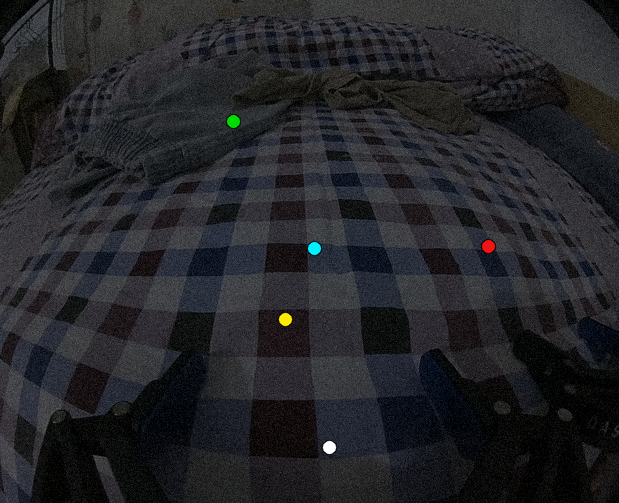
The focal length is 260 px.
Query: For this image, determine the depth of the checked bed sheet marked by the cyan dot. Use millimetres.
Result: 166
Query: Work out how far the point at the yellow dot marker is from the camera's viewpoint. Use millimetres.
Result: 129
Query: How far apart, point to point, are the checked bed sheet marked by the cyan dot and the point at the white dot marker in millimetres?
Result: 116
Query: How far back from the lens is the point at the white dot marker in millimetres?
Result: 84
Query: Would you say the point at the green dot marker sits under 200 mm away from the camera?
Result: no
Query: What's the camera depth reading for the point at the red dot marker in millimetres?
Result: 173
